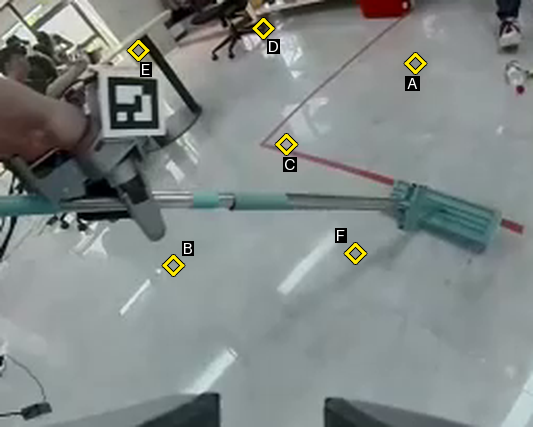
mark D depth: 9 feet
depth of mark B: 4 feet
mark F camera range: 3 feet
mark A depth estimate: 5 feet
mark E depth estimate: 15 feet
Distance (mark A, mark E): 15 feet
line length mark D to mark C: 7 feet
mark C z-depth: 5 feet
